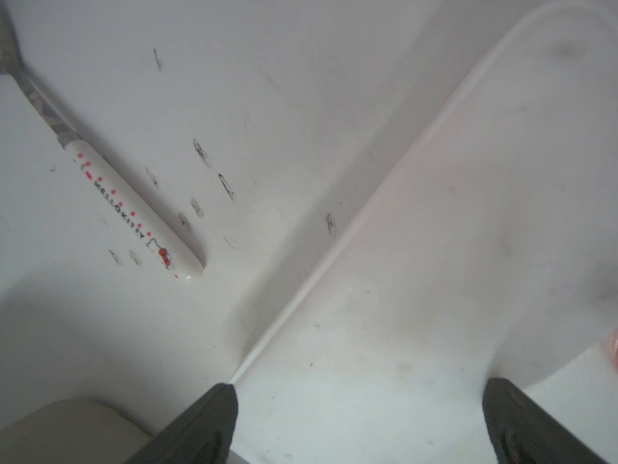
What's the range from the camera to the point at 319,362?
I'd say 12.3 cm.
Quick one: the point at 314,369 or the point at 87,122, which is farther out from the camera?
I think the point at 87,122.
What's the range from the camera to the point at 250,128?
Maybe 13.0 cm.
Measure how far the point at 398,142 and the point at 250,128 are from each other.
About 7.1 cm apart.
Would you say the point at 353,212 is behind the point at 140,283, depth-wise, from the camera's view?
no
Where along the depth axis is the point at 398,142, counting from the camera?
Roughly 11.2 cm.
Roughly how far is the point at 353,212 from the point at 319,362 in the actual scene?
Straight line: 6.9 cm.
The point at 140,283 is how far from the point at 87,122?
I get 8.5 cm.
